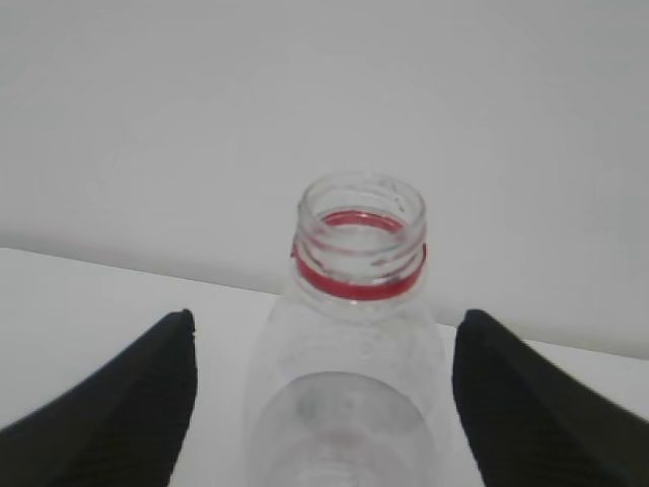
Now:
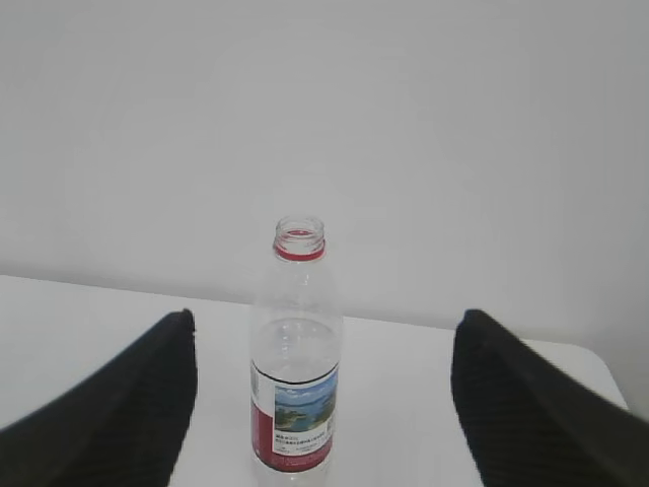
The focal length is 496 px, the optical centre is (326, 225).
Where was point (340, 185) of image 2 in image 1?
[416, 121]
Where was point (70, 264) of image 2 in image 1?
[37, 230]
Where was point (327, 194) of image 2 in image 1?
[393, 136]
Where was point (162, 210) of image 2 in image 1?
[149, 159]
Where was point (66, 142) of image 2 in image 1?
[5, 55]
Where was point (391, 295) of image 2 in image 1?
[485, 292]
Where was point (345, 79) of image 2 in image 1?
out of view
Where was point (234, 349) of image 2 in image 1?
[248, 370]
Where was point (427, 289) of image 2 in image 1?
[544, 286]
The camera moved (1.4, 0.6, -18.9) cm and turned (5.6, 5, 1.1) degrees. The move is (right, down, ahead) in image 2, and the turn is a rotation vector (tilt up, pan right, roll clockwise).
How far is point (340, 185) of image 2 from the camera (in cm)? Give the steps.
Match in image 1: (416, 121)
Lens distortion: small
Without the rotation = (416, 121) rotated by (-5.6, -5, -1.1) degrees = (369, 170)
Disparity in x = 369 − 340 = 29 px
Pixels from centre = 369 − 326 = 43 px
Depth = (focal length × move right − pixels from centre × move ahead) ÷ disparity = (496 × 1.4 − 43 × (-18.9)) ÷ 29 = (694.4 − (-812.7)) ÷ 29 = 1507.1 ÷ 29 = 52.0 cm
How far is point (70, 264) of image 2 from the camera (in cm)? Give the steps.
Match in image 1: (37, 230)
Lens distortion: small
Without the rotation = (37, 230) rotated by (-5.6, -5, -1.1) degrees = (-26, 287)
Disparity in x = -26 − 70 = -96 px
Pixels from centre = -26 − 326 = -352 px
Depth = (focal length × move right − pixels from centre × move ahead) ÷ disparity = (496 × 1.4 − (-352) × (-18.9)) ÷ (-96) = (694.4 − 6652.8) ÷ (-96) = -5958.4 ÷ (-96) = 62.1 cm
